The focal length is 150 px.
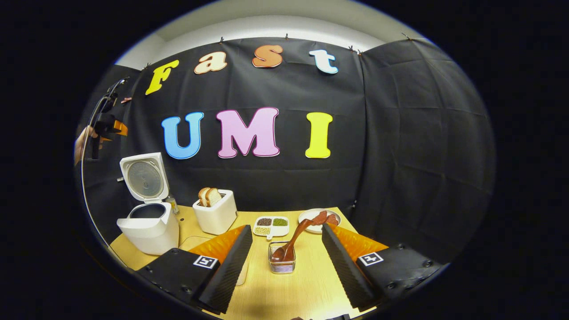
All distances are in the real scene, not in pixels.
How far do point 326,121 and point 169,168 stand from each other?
1.048 m

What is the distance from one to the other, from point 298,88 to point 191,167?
843mm

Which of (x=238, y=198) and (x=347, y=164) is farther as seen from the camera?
(x=347, y=164)

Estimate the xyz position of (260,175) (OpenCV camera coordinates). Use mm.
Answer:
(-145, 79, 803)

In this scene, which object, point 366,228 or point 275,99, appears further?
point 366,228

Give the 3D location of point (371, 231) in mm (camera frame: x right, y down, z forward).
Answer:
(611, 552, 778)

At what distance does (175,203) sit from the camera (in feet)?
1.963

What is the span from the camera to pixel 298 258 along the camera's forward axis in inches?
15.14

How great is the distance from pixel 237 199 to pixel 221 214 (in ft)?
0.988

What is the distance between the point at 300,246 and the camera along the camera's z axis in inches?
17.85

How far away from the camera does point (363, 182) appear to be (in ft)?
3.002

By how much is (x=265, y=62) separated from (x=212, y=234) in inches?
43.64

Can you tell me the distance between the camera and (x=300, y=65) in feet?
2.353

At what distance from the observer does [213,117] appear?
0.698 m

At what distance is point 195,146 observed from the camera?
0.708 metres

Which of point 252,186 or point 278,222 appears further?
point 252,186

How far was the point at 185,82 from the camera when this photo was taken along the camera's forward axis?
59.6 centimetres

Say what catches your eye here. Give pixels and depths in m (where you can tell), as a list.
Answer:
- round plate [307,216]
- small clear chopstick holder [282,265]
- wooden spoon [297,234]: 0.360 m
- white toaster [216,215]: 0.478 m
- cooker [149,229]
